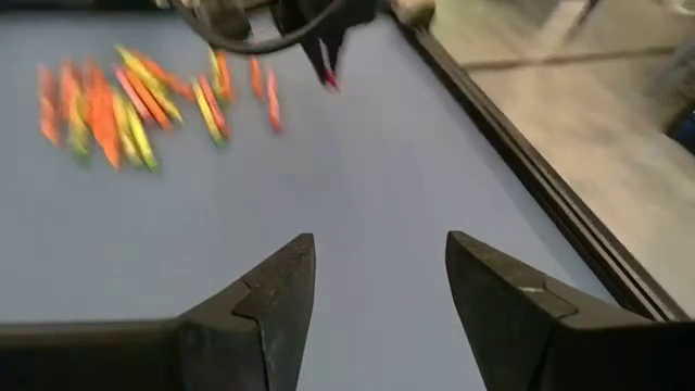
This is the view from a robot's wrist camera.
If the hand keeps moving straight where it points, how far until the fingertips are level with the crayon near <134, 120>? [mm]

224

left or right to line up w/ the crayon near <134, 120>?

left

